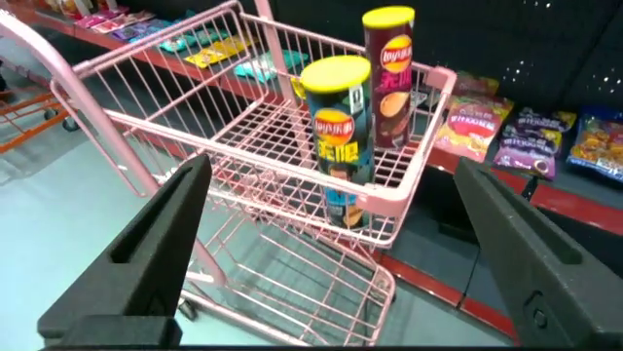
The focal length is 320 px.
depth of the point at x=91, y=211 (centimetres): 128.3
distance camera to the point at x=579, y=100 (centimetres): 74.2
nearest to cam (the point at x=561, y=110|the point at x=444, y=334): point at x=561, y=110
depth reading for the point at x=195, y=334 (centimetres): 89.2
farther of the point at x=421, y=22 and the point at x=35, y=156: point at x=35, y=156
